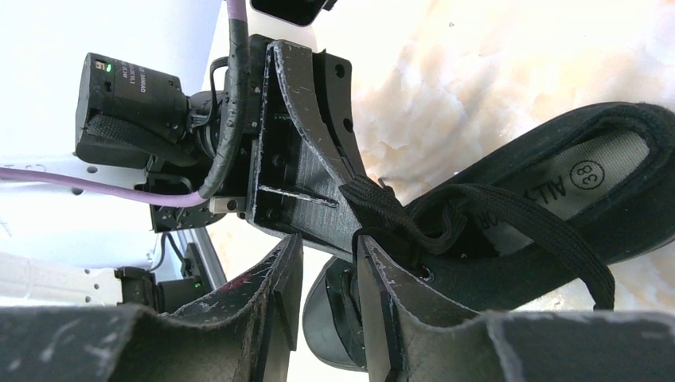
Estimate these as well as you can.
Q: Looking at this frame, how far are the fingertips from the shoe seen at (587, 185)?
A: My estimate: 11.5 centimeters.
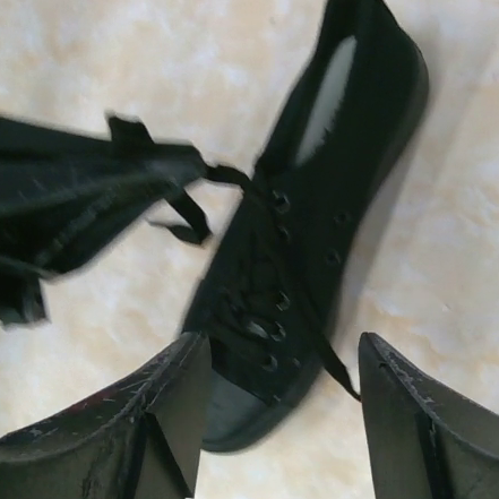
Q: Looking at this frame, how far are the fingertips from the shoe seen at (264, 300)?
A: My estimate: 10.2 centimeters.
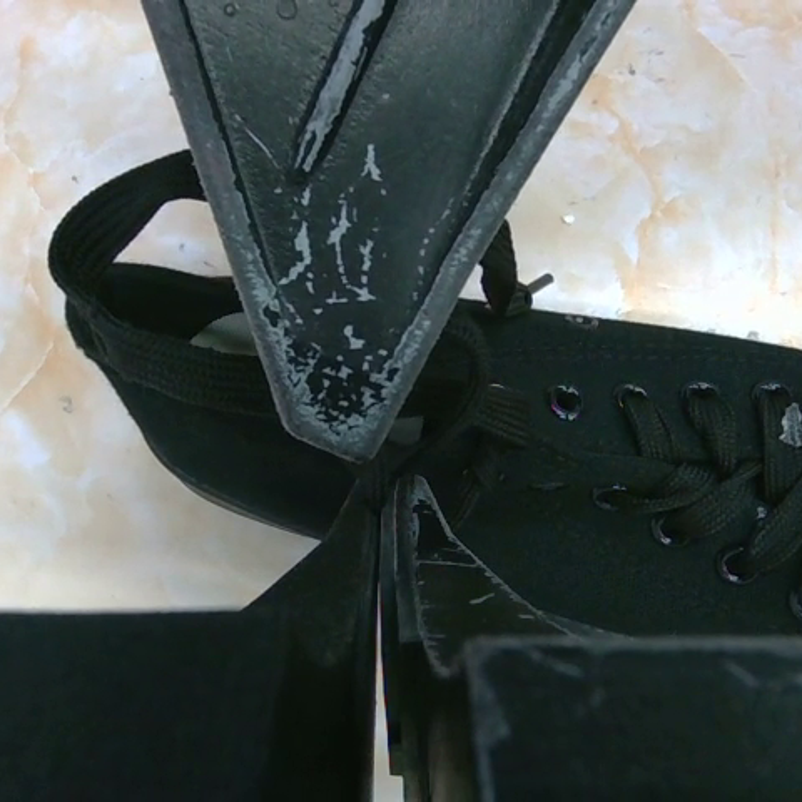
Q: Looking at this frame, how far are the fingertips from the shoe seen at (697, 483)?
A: My estimate: 6.8 centimeters.
